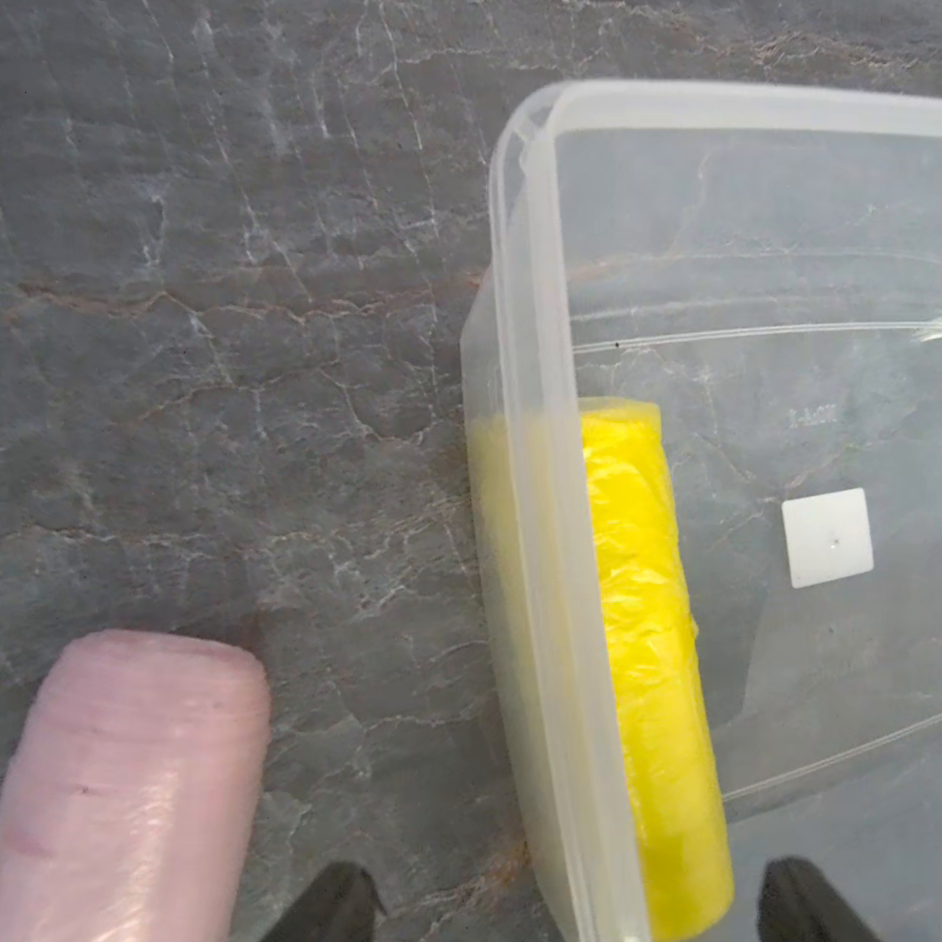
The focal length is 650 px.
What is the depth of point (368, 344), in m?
0.19
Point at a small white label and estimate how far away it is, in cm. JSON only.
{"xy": [829, 521], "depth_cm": 24.7}
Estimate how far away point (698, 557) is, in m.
0.23
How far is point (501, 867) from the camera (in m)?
0.20
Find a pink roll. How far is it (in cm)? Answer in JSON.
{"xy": [99, 920], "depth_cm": 12.2}
